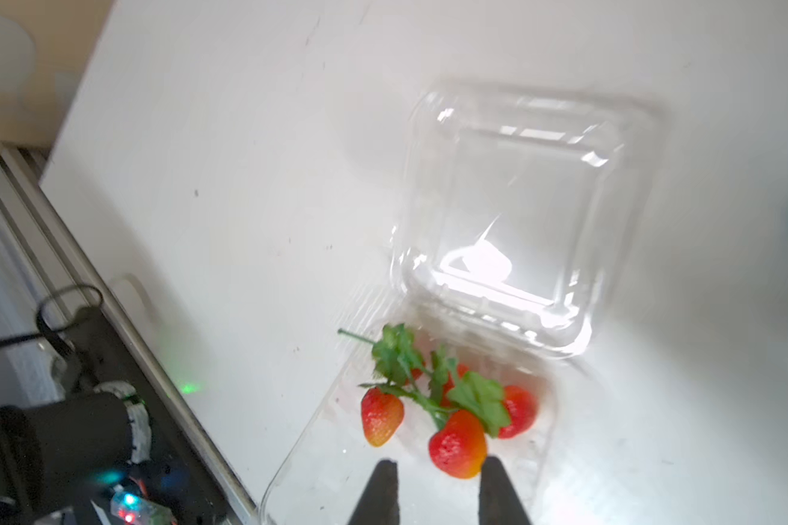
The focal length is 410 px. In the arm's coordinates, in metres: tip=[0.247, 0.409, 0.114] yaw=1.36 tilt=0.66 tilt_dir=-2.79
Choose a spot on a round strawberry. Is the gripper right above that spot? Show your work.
Round strawberry: at (519, 402)
Spot straight below the gripper: (501, 400)
Offset right in the picture ≈ 0.006 m
Offset up in the picture ≈ -0.002 m
Picture right, in the arm's axes = (cos(yaw), sin(yaw)) = (cos(1.36), sin(1.36)) = (0.209, 0.978)
Picture up, in the arm's axes = (-sin(yaw), cos(yaw)) = (-0.978, 0.209)
Move = offset right × picture right + offset up × picture up = 0.006 × (0.209, 0.978) + (-0.002) × (-0.978, 0.209) = (0.003, 0.005) m
New position = tip + move = (0.247, 0.409) + (0.003, 0.005) = (0.250, 0.414) m
Length of the move = √(0.003² + 0.005²) = 0.006 m
Lined up (within 0.02 m)? 0.006 < 0.02, so yes
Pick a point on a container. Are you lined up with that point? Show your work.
Container: at (527, 174)
Spot straight below the gripper: (501, 400)
Offset right in the picture ≈ 0.009 m
Offset up in the picture ≈ 0.095 m
Picture right, in the arm's axes = (cos(yaw), sin(yaw)) = (cos(1.36), sin(1.36)) = (0.209, 0.978)
Picture up, in the arm's axes = (-sin(yaw), cos(yaw)) = (-0.978, 0.209)
Move = offset right × picture right + offset up × picture up = 0.009 × (0.209, 0.978) + 0.095 × (-0.978, 0.209) = (-0.091, 0.029) m
New position = tip + move = (0.247, 0.409) + (-0.091, 0.029) = (0.156, 0.438) m
Length of the move = √((-0.091)² + 0.029²) = 0.096 m
Lined up (within 0.02 m)? 0.096 ≥ 0.02, so no
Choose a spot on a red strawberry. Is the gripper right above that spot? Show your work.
Red strawberry: at (459, 449)
Spot straight below the gripper: (501, 400)
Offset right in the picture ≈ -0.015 m
Offset up in the picture ≈ -0.019 m
Picture right, in the arm's axes = (cos(yaw), sin(yaw)) = (cos(1.36), sin(1.36)) = (0.209, 0.978)
Picture up, in the arm's axes = (-sin(yaw), cos(yaw)) = (-0.978, 0.209)
Move = offset right × picture right + offset up × picture up = -0.015 × (0.209, 0.978) + (-0.019) × (-0.978, 0.209) = (0.015, -0.019) m
New position = tip + move = (0.247, 0.409) + (0.015, -0.019) = (0.262, 0.390) m
Length of the move = √(0.015² + (-0.019)²) = 0.024 m
Lined up (within 0.02 m)? 0.024 ≥ 0.02, so no
